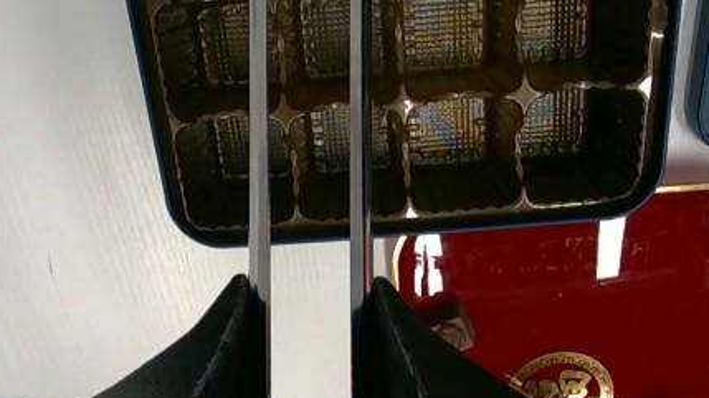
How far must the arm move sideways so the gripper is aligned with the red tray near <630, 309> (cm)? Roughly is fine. right 15 centimeters
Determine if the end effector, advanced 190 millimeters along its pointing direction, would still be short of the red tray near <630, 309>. nope
